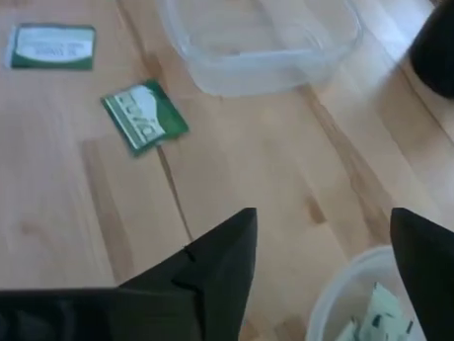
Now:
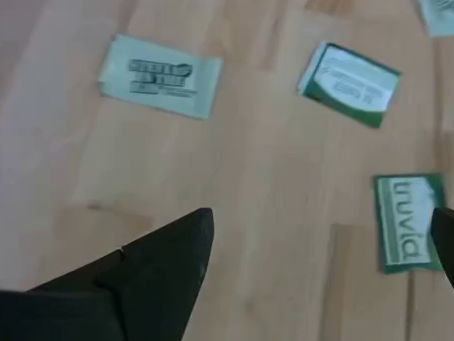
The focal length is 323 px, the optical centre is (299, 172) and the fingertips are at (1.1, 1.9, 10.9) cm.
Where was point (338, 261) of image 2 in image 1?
[94, 164]
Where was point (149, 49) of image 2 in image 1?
out of view
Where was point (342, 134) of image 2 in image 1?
[60, 83]
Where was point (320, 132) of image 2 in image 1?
[38, 88]
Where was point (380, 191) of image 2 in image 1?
[109, 105]
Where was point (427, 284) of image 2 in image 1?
[174, 151]
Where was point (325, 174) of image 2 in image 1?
[57, 112]
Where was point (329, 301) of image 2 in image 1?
[98, 193]
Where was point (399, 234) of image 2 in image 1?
[135, 125]
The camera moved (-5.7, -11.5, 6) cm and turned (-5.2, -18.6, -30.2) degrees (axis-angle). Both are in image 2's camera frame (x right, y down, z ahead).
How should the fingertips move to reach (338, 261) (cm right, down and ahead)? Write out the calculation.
Match in image 1: (94, 164)
Lens distortion: small
Corrected for the turn = (94, 164) rotated by (5.2, 18.6, 30.2) degrees = (248, 72)
Disparity in y = 72 - 261 = -189 px
Pixels from centre = 72 - 172 = -100 px
Depth = (focal length * move down - pixels from centre * move ahead) / disparity = (323 * (-11.5) - (-100) * 6) / (-189) = (-3714.5 - (-600)) / (-189) = -3114.5 / (-189) = 16.5 cm
Right of the camera = (x - centre x) * depth / focal length = (338 - 299) * 16.5 / 323 = 2.0 cm
Down from the camera = (y - centre y) * depth / focal length = (261 - 172) * 16.5 / 323 = 4.5 cm
From the fingertips = (right, down, depth) - fingertips = (2.0, 4.5, 16.5) - (1.1, 1.9, 10.9) = (0.9, 2.6, 5.6) cm
Between the fingers? no
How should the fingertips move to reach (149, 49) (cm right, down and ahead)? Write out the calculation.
Match in image 1: out of view, so can't triangulate
Depth by eye ≈ 18.3 cm
Right of the camera = (x - centre x) * depth / focal length = (149 - 299) * 18.3 / 323 = -8.5 cm
Down from the camera = (y - centre y) * depth / focal length = (49 - 172) * 18.3 / 323 = -7.0 cm
From the fingertips = (right, down, depth) - fingertips = (-8.5, -7.0, 18.3) - (1.1, 1.9, 10.9) = (-9.6, -8.9, 7.4) cm
Between the fingers? no
